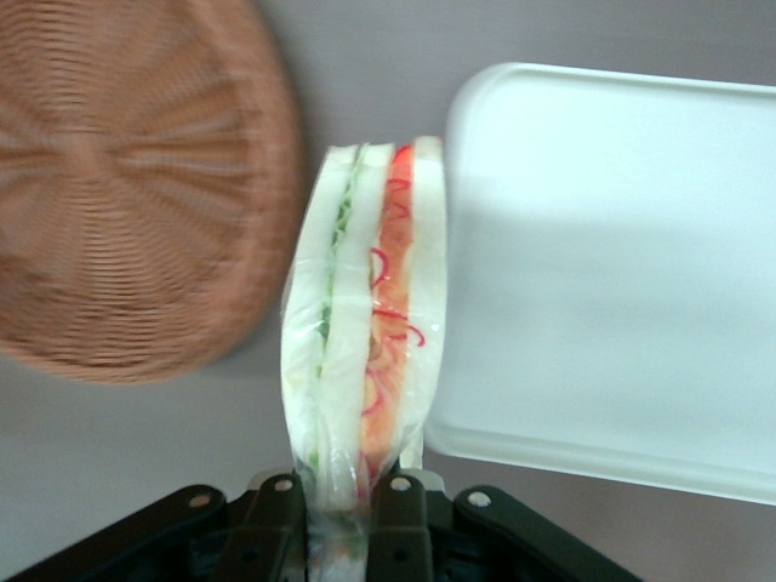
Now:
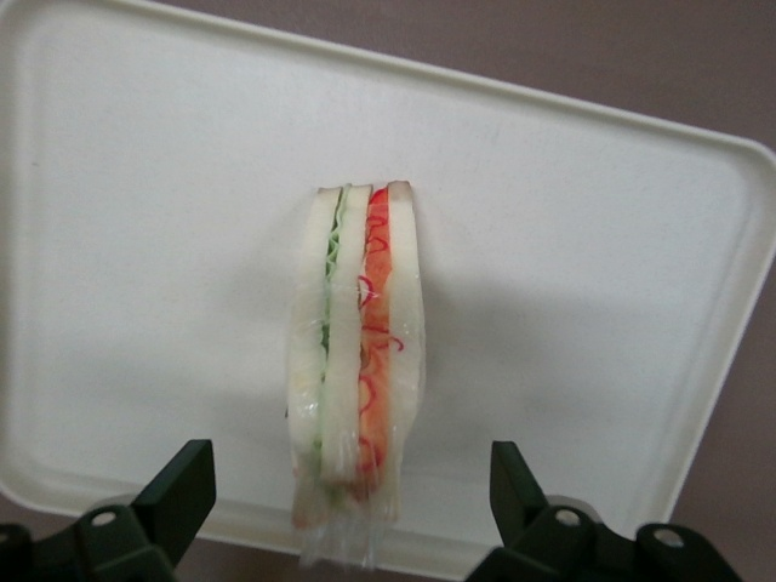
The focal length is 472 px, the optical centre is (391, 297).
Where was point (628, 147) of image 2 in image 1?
out of view
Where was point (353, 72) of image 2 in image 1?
[742, 100]
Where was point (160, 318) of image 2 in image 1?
[547, 311]
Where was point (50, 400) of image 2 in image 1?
[452, 376]
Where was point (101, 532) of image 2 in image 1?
on the gripper
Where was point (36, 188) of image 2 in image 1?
[461, 219]
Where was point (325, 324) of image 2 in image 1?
moved
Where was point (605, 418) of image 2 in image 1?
out of view
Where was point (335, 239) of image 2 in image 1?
moved
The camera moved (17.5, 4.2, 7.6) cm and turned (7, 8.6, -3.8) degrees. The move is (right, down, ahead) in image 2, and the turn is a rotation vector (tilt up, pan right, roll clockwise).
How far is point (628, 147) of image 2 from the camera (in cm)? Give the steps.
In image 1: out of view, so can't triangulate
Depth by eye: about 22.8 cm
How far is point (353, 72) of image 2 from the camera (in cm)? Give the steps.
In image 1: (742, 100)
Lens distortion: small
With the camera's turn undone = (742, 100) rotated by (-7, -8.6, 3.8) degrees = (641, 197)
Shift in x = 641 - 353 = 288 px
Pixels from centre = 641 - 391 = 250 px
Depth = (focal length * move right - pixels from centre * move ahead) / shift = (472 * 17.5 - 250 * 7.6) / 288 = (8260 - 1900) / 288 = 6360 / 288 = 22.1 cm
